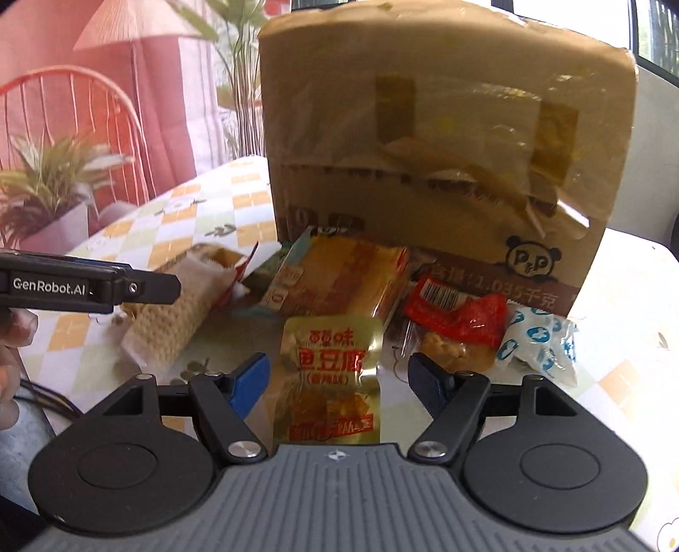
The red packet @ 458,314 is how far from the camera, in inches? Approx. 8.7 inches.
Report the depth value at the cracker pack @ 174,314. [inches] Approx. 8.1 inches.
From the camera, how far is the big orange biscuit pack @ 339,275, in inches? Approx. 8.1 inches.
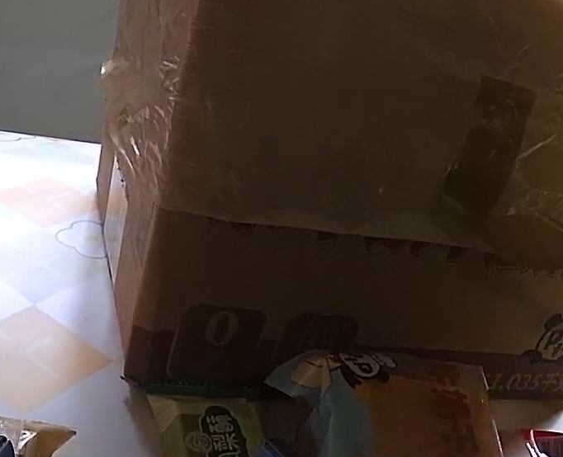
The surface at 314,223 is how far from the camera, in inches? Approx. 9.1 inches.
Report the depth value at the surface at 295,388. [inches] Approx. 9.4 inches.
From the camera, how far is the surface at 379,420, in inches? Approx. 8.5 inches.
